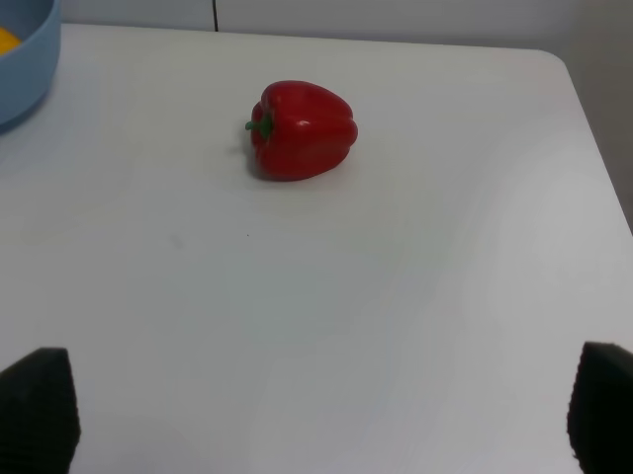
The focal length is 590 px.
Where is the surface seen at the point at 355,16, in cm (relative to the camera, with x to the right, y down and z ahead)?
(4.6, -25.0, 66.8)

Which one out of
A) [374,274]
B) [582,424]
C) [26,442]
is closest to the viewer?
[26,442]

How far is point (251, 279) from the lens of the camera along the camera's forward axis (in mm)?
465

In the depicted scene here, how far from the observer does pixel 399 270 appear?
1.565 feet

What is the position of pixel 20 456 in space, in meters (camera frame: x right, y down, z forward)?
(-0.047, 0.035, 0.097)

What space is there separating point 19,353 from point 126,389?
0.08 meters

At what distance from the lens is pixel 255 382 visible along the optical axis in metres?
0.41

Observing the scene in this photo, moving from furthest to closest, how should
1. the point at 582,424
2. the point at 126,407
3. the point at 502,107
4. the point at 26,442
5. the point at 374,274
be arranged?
1. the point at 502,107
2. the point at 374,274
3. the point at 126,407
4. the point at 582,424
5. the point at 26,442

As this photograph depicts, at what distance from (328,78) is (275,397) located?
36.8 cm

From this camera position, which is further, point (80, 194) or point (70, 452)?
point (80, 194)

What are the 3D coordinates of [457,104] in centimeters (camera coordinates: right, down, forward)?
(14.8, -14.2, 61.9)

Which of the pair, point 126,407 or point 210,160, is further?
point 210,160

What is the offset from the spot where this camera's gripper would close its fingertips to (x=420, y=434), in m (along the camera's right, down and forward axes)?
(0.065, 0.096, 0.272)

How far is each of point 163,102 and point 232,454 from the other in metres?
0.37

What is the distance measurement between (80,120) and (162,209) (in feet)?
0.48

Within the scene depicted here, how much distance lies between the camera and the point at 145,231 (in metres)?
0.49

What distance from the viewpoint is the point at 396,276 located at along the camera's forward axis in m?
0.47

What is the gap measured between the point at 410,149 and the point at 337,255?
0.15 m

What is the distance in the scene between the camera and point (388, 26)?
26.73 inches

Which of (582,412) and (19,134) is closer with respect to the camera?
(582,412)

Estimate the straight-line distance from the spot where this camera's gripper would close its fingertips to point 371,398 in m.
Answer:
0.30

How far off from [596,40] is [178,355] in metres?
0.60

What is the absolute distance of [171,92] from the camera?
24.06 inches

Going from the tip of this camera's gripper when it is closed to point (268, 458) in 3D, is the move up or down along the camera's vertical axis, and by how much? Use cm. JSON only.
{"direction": "down", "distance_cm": 10.7}

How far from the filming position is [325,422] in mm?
394

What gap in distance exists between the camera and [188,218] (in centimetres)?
50.3

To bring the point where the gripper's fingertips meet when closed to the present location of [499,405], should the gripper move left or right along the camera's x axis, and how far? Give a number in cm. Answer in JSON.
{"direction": "right", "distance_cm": 12.1}
